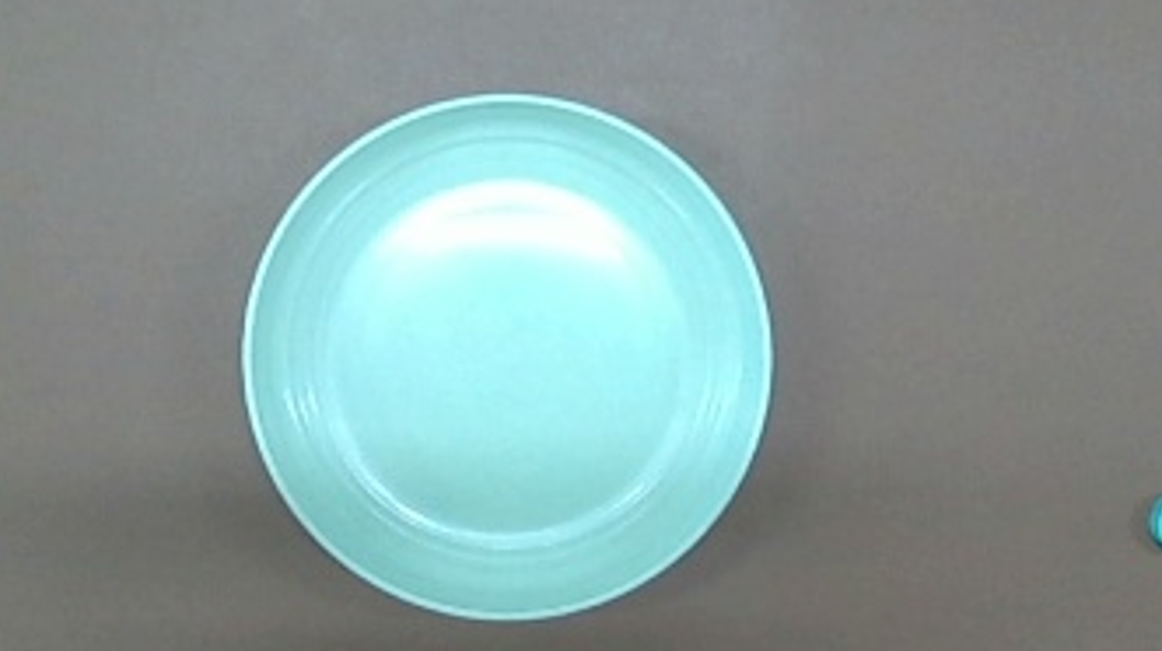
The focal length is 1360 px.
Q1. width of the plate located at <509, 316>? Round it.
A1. About 20cm

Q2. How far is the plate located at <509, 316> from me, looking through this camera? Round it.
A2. About 52cm

